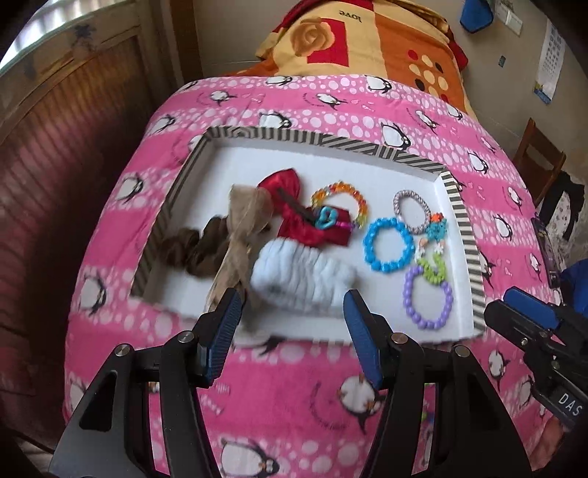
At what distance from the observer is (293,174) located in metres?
0.243

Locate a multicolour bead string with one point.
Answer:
(433, 249)

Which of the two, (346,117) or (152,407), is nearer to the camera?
(152,407)

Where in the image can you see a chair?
(537, 154)

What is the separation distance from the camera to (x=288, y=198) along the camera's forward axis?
0.723ft

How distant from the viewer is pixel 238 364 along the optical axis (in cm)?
16.5

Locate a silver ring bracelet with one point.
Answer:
(411, 211)

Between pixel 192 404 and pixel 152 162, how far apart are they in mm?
304

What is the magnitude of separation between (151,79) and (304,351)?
0.657m

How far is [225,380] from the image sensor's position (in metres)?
0.158

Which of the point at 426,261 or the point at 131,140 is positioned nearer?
the point at 426,261

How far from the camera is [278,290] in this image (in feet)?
0.542

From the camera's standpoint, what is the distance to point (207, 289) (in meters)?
0.192

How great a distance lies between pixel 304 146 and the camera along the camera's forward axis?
10.60 inches

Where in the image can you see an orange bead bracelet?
(346, 193)

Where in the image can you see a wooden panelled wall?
(74, 128)

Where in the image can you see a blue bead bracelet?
(388, 244)

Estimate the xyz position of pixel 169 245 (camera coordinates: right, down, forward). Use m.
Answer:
(-0.111, 0.004, 0.188)

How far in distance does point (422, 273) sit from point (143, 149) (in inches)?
15.84

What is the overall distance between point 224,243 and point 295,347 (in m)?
0.107

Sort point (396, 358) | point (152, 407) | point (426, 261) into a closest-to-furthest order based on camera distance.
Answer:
point (396, 358) < point (152, 407) < point (426, 261)

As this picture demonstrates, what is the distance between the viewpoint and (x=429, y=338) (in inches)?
6.93

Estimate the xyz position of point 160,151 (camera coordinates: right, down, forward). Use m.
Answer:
(-0.185, -0.126, 0.264)
